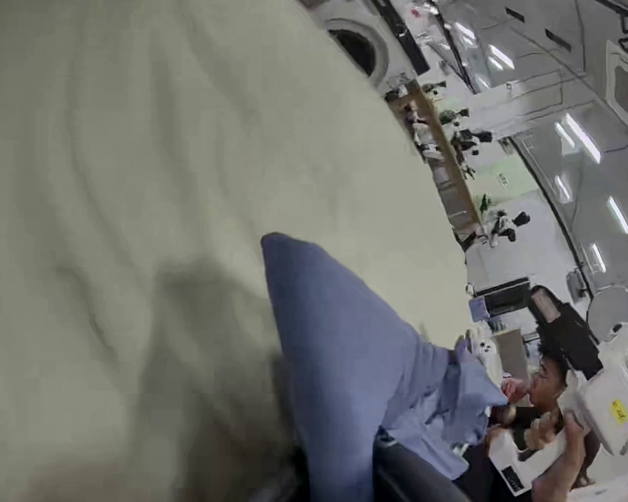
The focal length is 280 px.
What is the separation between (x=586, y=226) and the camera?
5495 millimetres

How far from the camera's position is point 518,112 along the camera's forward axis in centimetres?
512.7

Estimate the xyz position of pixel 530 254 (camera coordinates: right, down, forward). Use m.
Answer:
(3.850, -0.084, 4.080)

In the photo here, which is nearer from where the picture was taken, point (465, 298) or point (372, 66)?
point (465, 298)

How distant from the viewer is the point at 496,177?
181.23 inches

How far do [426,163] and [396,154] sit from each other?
4274mm

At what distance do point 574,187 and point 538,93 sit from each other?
3310mm

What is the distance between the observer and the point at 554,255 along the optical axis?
560.6 centimetres

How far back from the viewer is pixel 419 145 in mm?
4313

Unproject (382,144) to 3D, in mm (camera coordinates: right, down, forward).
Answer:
(133, -222, 544)

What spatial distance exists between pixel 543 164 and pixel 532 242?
5.50m

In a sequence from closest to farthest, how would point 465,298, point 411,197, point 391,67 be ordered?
point 411,197 < point 465,298 < point 391,67

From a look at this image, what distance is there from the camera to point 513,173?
14.461 feet

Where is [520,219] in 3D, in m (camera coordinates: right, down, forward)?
(3.056, -0.595, 3.485)

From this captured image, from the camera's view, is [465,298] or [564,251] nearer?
[465,298]

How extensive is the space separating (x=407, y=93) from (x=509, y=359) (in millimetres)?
3371

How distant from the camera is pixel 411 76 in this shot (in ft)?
4.09

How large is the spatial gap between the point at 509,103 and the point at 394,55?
6.24m

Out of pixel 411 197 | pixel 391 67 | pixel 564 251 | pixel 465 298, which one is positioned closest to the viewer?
pixel 411 197

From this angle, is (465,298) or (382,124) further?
(465,298)

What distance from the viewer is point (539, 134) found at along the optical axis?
7154mm

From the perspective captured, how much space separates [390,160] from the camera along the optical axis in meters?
0.55

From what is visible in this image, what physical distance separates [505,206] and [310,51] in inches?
209.28
